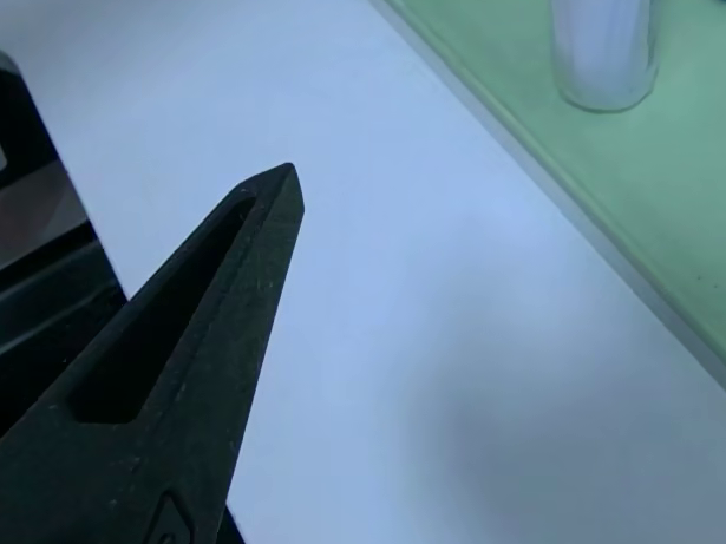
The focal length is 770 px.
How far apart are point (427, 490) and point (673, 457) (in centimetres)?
7.2

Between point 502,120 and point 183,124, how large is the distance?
0.127 meters

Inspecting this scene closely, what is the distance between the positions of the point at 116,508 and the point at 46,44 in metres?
0.332

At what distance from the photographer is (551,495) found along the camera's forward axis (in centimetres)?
21.8

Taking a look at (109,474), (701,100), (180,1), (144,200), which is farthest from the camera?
(180,1)

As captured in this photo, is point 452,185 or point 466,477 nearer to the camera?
point 466,477

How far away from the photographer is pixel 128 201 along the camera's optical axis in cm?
30.8

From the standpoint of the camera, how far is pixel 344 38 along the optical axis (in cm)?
32.9

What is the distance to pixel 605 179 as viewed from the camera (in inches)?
10.36

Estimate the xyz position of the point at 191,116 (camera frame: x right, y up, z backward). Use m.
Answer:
(-0.066, 0.063, -0.324)

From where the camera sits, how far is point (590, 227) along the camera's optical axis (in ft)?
0.845

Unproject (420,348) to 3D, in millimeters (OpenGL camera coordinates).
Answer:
(19, -25, -251)

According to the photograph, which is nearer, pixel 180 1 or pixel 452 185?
pixel 452 185

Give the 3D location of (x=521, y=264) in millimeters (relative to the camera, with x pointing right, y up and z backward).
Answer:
(54, 2, -257)

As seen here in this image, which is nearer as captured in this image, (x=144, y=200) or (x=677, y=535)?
(x=677, y=535)

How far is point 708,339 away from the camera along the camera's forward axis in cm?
22.1

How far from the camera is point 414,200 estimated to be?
0.280 metres

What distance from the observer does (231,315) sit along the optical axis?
0.104m

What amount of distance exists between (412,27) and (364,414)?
167mm

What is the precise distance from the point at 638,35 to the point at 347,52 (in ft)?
0.421

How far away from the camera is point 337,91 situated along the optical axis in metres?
0.315

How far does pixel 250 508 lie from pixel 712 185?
183 mm

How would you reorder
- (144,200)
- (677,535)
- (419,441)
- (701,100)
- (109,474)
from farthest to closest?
(144,200) → (701,100) → (419,441) → (677,535) → (109,474)
